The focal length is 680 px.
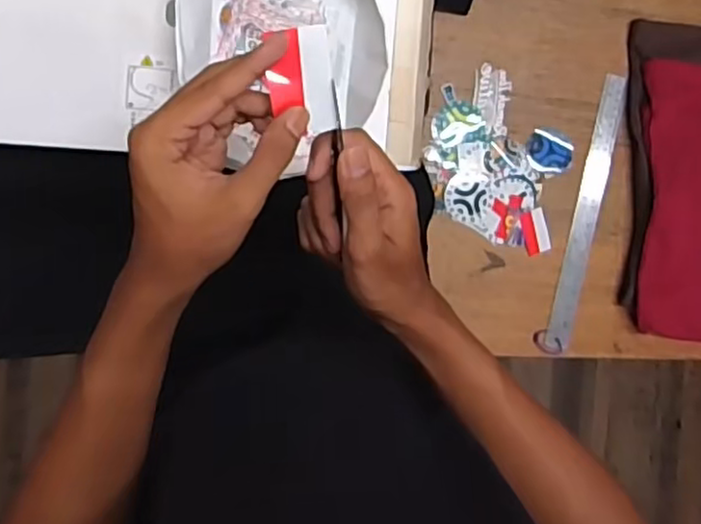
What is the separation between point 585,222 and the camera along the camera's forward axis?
0.795 m

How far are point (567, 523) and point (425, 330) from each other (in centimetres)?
15.3

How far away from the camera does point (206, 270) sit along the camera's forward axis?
0.388 metres

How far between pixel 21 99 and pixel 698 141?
0.683m

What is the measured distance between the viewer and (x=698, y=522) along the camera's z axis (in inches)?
69.32

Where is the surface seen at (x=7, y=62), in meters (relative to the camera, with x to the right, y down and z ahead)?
(-0.285, -0.167, 0.559)

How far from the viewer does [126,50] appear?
0.564m

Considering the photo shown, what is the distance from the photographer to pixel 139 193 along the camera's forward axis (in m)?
0.372

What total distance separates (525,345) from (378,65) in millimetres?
406

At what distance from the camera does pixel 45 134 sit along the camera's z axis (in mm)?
569

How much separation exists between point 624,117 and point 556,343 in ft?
0.922

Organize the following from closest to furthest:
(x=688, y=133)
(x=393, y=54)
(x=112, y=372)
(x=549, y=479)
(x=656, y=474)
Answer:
(x=112, y=372), (x=549, y=479), (x=393, y=54), (x=688, y=133), (x=656, y=474)

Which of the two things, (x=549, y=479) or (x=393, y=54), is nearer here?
(x=549, y=479)

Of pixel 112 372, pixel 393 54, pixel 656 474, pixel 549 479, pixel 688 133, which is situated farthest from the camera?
pixel 656 474

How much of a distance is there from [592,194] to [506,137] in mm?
126

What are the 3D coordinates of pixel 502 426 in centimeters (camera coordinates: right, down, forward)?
(10.0, 10.7, 45.5)

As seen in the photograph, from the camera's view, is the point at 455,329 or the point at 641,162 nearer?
the point at 455,329

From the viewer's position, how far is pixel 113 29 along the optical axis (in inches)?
22.09

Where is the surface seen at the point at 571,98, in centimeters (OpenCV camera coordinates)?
(26.1, -19.4, 77.7)

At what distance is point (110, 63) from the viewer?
0.564m

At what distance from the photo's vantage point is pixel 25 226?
0.678 meters

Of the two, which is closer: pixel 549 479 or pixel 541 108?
pixel 549 479

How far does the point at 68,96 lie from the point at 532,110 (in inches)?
19.51
